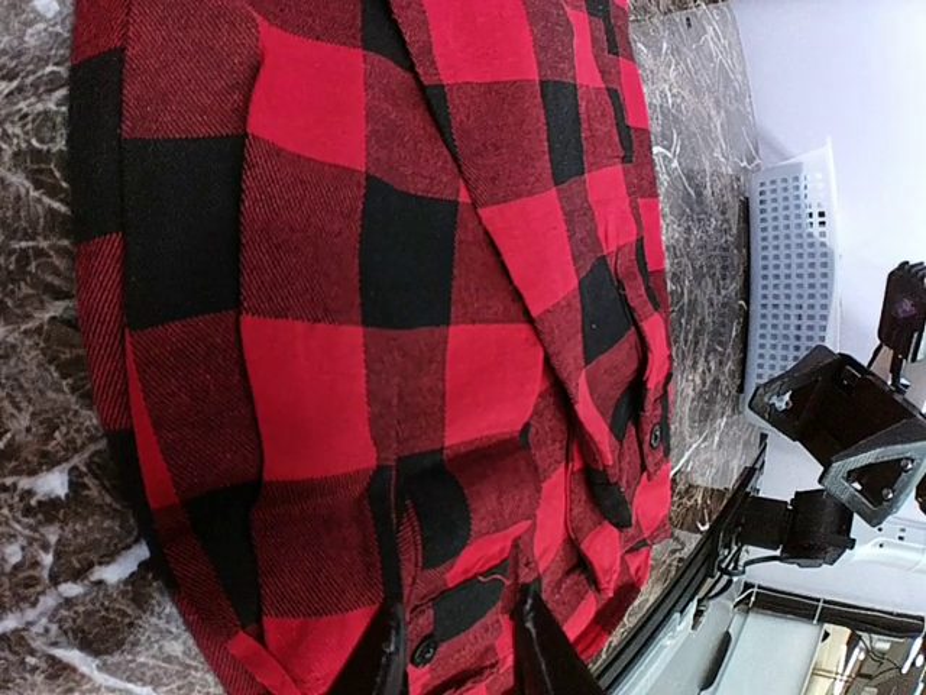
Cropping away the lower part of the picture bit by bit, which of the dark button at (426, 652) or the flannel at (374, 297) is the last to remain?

The flannel.

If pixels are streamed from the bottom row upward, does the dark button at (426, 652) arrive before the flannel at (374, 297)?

Yes.

